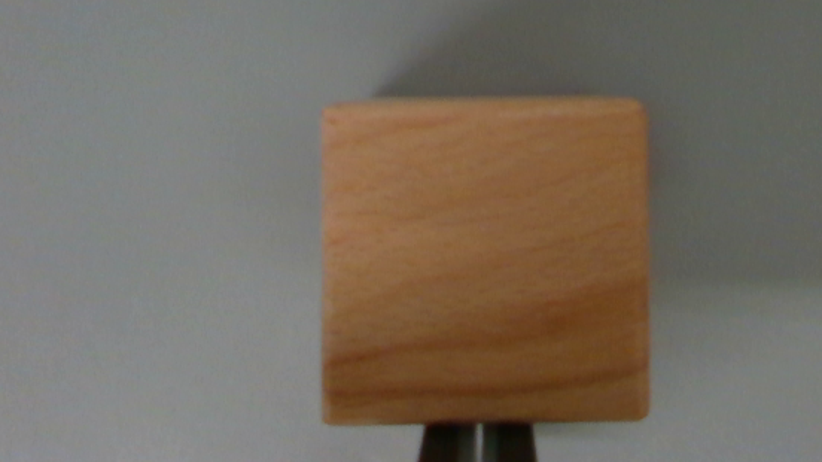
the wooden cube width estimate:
4.2 centimetres
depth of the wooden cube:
11.7 centimetres
